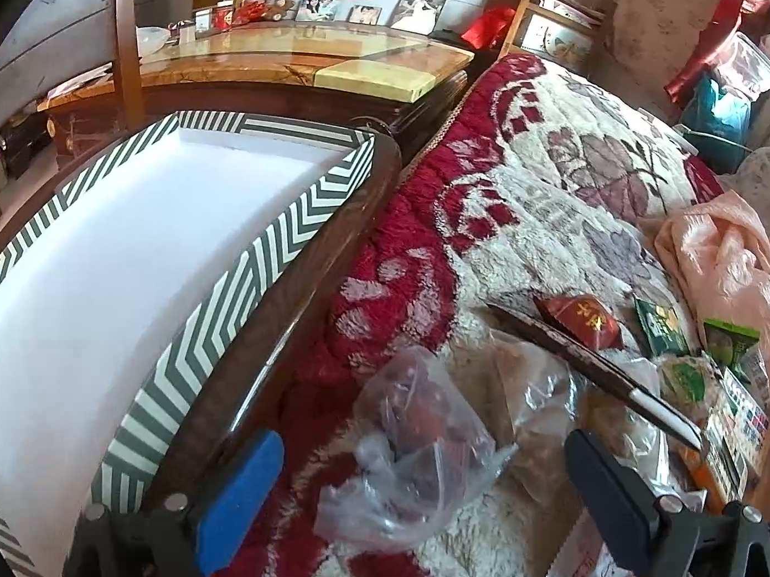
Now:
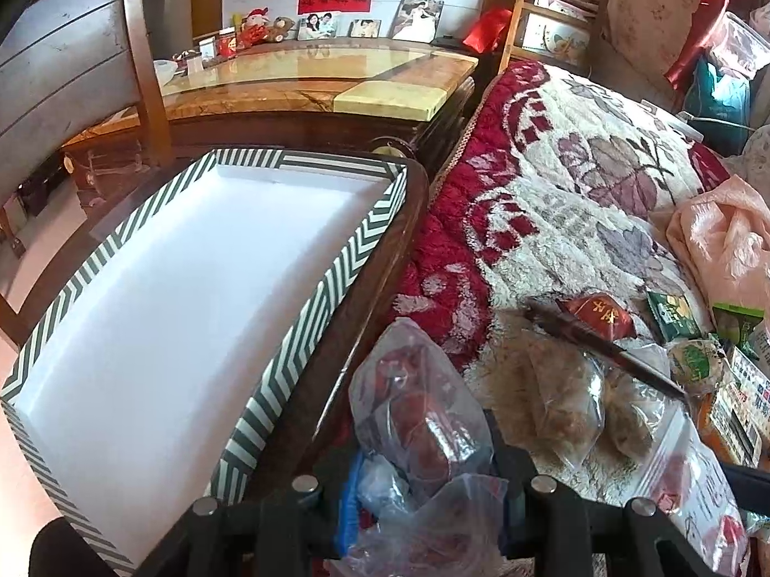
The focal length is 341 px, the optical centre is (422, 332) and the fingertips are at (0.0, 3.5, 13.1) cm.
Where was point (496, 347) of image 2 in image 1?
[458, 348]
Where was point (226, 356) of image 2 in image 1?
[145, 334]
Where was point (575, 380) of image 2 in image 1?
[552, 396]
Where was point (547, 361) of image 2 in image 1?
[519, 370]
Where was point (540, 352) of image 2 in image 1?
[511, 358]
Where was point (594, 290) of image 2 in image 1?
[578, 292]
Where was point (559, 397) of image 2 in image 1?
[532, 416]
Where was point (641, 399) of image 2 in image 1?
[630, 423]
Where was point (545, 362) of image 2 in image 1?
[516, 371]
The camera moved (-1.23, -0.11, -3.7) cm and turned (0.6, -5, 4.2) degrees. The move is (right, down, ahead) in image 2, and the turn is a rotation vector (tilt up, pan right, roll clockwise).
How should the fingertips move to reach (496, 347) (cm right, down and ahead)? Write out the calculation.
In image 1: (458, 348)
Lens distortion: small
Without the rotation = (458, 348) rotated by (-0.6, 5, -4.2) degrees = (490, 348)
Parallax in x = 490 - 496 = -6 px, too small to triangulate
Depth by eye ≈ 21.1 cm
Right of the camera = (x - centre x) · depth / focal length = (496 - 422) · 21.1 / 341 = 4.6 cm
Down from the camera = (y - centre y) · depth / focal length = (347 - 332) · 21.1 / 341 = 0.9 cm
Offset = (right, down, depth) - fingertips = (4.6, 0.9, 21.1) - (0.0, 3.5, 13.1) = (4.6, -2.6, 8.0) cm
Between the fingers? no
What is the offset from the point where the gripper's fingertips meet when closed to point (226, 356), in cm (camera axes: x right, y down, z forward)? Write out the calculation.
In image 1: (145, 334)
Lens distortion: too large to triangulate
Depth by eye ≈ 17.7 cm
Right of the camera ≈ -11.6 cm
Down from the camera ≈ 1.4 cm
Offset = (right, down, depth) - fingertips = (-11.6, 1.4, 17.7) - (0.0, 3.5, 13.1) = (-11.6, -2.1, 4.6) cm
Between the fingers? no
